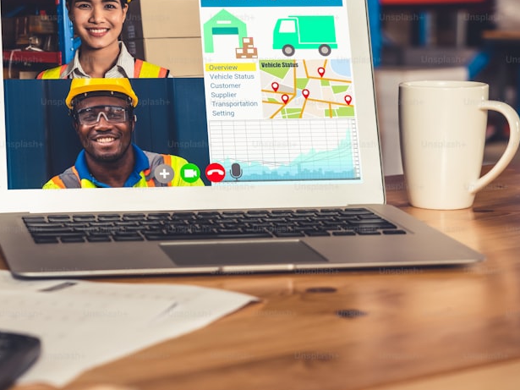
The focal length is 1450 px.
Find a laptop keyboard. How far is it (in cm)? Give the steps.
Pixel: (209, 225)
Edges: (26, 225), (402, 228)
Apparent size = √((402 - 26)² + (228 - 225)²) = 376 px
Real size ≈ 26.9 cm
Distance from the camera = focal length · real size / apparent size = 1450 · 26.9 / 376 = 103.7 cm
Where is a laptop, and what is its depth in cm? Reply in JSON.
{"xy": [191, 118], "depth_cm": 111.0}
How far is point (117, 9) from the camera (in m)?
1.118
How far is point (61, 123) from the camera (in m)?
1.092
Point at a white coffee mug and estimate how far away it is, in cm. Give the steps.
Pixel: (448, 140)
Edges: (445, 208), (453, 81)
Apparent size = √((453 - 445)² + (208 - 81)²) = 127 px
Real size ≈ 9.9 cm
Distance from the camera = focal length · real size / apparent size = 1450 · 9.9 / 127 = 113.0 cm
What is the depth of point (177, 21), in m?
1.119
